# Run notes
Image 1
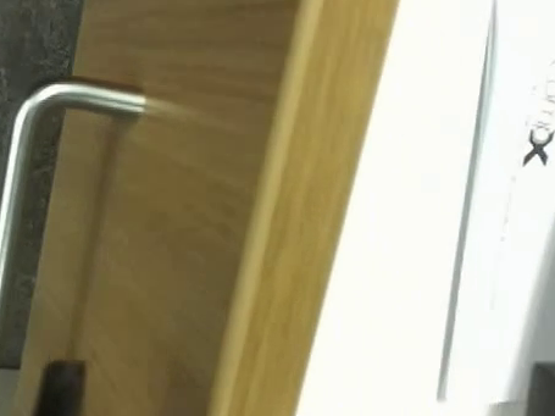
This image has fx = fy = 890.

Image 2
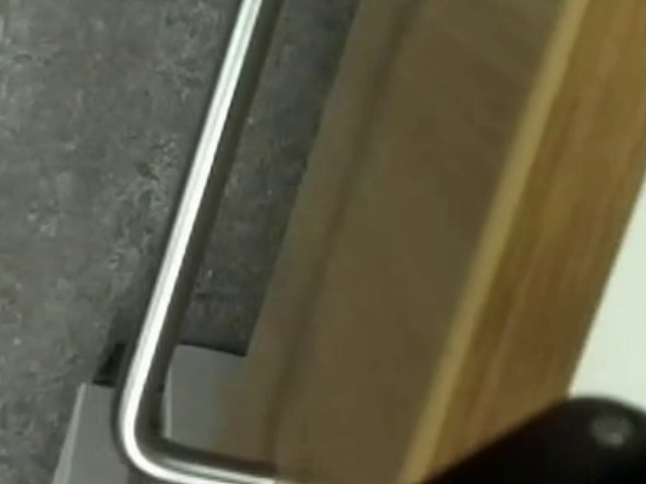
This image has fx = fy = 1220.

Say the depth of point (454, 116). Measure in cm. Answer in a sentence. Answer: The camera is 18.1cm from point (454, 116).
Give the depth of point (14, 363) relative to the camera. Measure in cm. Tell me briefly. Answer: 103.7cm.
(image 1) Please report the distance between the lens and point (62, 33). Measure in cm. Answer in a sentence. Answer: The camera is 97.3cm from point (62, 33).
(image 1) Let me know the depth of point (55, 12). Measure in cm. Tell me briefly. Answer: Approximately 96.6cm.
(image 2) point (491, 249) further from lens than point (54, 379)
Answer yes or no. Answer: no
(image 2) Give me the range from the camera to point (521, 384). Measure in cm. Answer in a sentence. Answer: The camera is 15.6cm from point (521, 384).
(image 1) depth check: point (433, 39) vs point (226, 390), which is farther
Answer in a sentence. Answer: It's point (433, 39).
